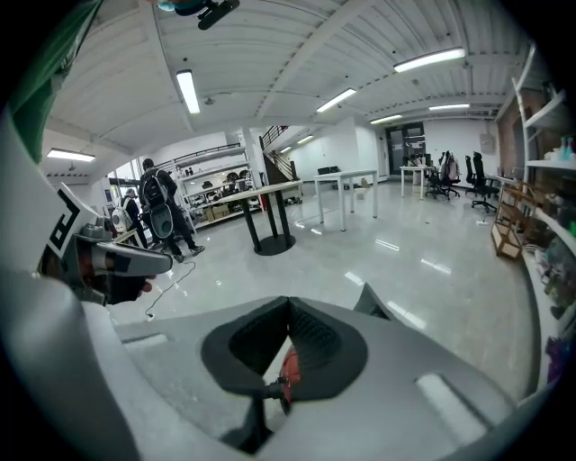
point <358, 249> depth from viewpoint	1.35 meters.
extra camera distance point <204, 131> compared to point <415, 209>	0.89 meters.
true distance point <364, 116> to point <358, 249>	5.73 meters.
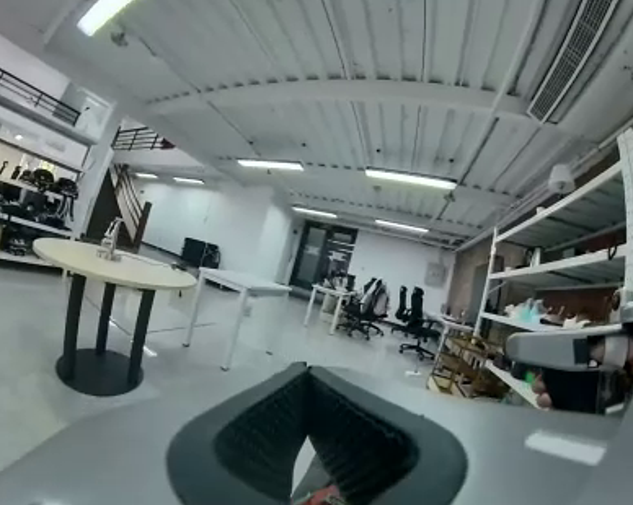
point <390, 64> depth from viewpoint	1.84 meters.
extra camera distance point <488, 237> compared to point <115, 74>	2.28 meters.
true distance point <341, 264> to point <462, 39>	4.52 meters.
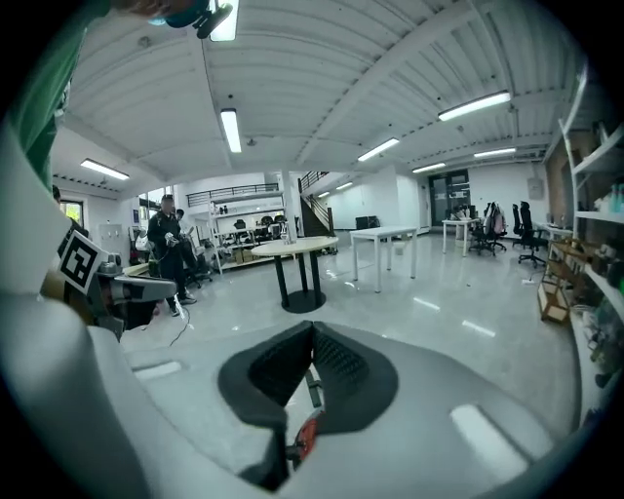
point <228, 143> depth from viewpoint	2.32 meters.
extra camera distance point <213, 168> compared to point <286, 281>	0.67 meters.
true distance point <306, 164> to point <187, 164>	3.28 meters.
